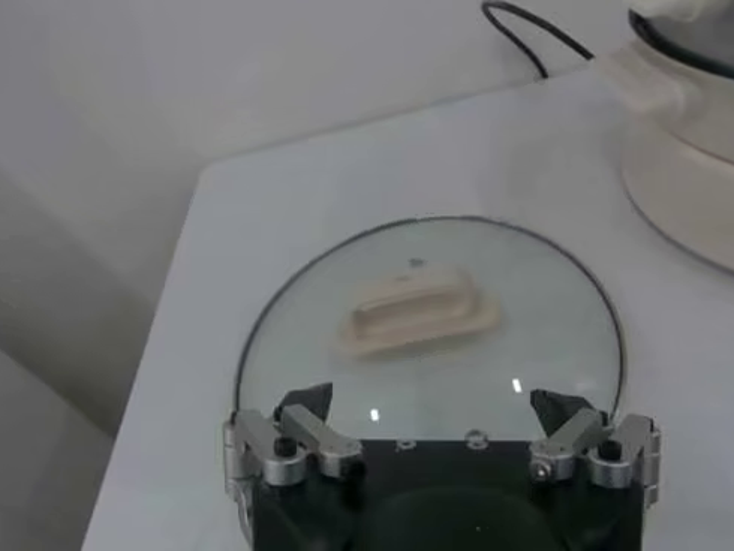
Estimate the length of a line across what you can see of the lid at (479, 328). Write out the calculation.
Actual size ≈ 27.5 cm
Edge pixels: (253, 328), (617, 328)
Size in pixels = 617 - 253 = 364 px
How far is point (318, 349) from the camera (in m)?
0.370
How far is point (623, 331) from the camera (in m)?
0.339
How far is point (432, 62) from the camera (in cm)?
58.1
